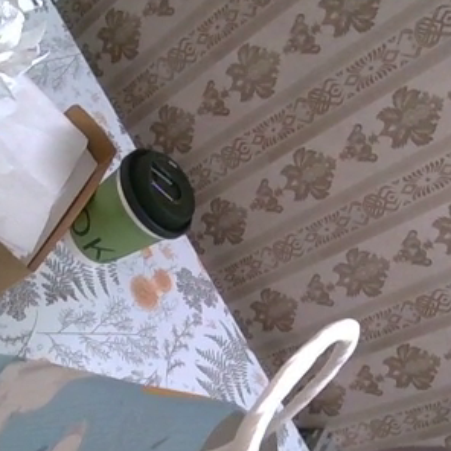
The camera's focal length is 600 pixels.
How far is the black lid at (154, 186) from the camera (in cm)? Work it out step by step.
True span ≈ 8.7 cm
Edges: (132, 152), (185, 232)
Span in the image = sqrt((185 - 132)^2 + (232 - 152)^2) = 96 px
Depth = focal length * true span / span in the image = 600 * 8.7 / 96 = 54.4 cm
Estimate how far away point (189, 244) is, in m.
0.768
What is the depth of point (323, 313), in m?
0.798
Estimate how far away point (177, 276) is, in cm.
72.2
